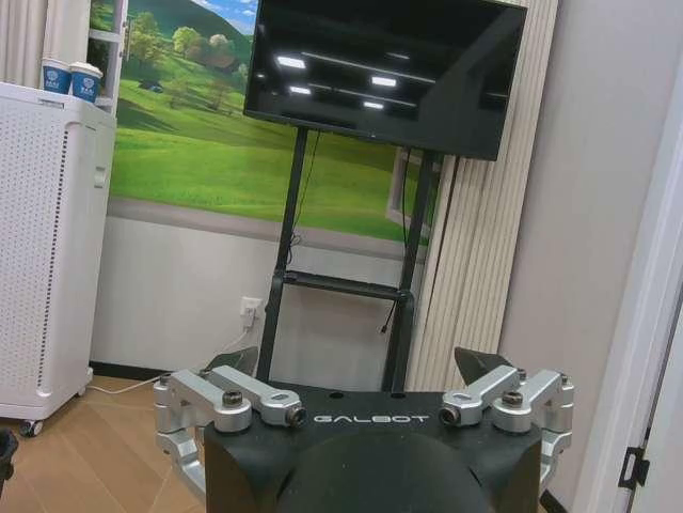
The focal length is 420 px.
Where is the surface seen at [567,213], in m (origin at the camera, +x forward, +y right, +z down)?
(1.531, 0.850, -0.173)

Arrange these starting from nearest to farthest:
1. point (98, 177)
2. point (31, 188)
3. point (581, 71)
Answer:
point (31, 188) < point (98, 177) < point (581, 71)

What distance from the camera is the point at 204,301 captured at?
1.813 metres

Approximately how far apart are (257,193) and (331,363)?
82.3 centimetres

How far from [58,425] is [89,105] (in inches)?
41.59

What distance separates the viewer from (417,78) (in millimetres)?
1535

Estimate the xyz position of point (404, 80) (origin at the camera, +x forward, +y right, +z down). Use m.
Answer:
(1.532, 0.252, -0.660)

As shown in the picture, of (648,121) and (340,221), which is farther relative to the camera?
(340,221)

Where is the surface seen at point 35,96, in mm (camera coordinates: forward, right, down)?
(1193, -864, -470)

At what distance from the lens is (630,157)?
128.7 centimetres

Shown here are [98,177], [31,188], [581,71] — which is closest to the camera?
[31,188]

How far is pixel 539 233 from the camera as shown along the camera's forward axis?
5.469ft

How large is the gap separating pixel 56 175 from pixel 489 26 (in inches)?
61.04

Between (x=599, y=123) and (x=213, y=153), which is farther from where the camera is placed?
(x=213, y=153)

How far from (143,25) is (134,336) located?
127.9 cm

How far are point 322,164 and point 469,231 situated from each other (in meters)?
0.677

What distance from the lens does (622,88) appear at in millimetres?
1358

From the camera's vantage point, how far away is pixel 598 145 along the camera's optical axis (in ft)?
4.679

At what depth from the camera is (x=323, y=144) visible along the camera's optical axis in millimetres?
1779

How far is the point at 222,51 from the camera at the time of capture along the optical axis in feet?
5.559

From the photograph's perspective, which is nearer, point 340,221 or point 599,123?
point 599,123

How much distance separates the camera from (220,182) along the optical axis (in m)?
1.757

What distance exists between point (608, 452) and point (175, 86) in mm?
1981
